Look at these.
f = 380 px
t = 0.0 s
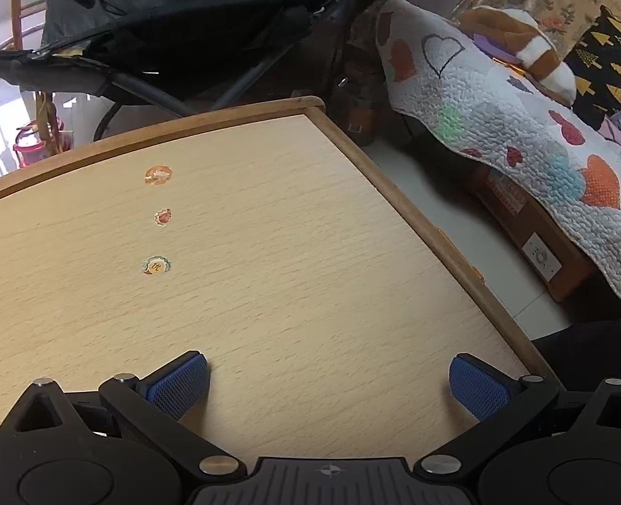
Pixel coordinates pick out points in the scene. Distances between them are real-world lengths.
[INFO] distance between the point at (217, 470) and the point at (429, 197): 103.2 cm
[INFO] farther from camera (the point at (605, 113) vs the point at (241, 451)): The point at (605, 113)
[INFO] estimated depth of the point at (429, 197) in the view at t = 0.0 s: 101.2 cm
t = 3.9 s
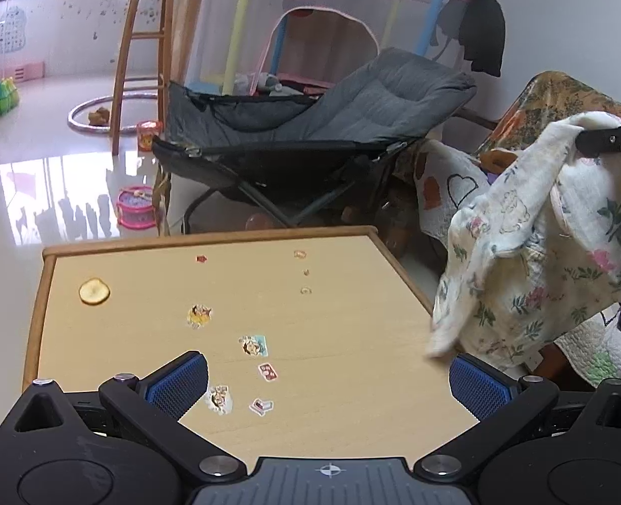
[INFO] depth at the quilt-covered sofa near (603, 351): 66.9 cm
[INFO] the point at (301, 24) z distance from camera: 134.4 cm
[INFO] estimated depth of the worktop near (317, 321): 43.6 cm
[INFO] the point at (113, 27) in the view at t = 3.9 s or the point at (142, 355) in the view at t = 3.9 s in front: The point at (142, 355) in the view at t = 3.9 s
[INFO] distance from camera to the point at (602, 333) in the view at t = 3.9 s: 68.3 cm
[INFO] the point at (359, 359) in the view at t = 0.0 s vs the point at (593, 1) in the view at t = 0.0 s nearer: The point at (359, 359) in the view at t = 0.0 s
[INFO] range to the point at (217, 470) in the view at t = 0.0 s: 6.0 cm
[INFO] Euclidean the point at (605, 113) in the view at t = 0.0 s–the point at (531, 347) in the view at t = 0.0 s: 91.8 cm
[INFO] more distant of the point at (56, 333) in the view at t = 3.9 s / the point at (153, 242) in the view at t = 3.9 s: The point at (153, 242) in the view at t = 3.9 s
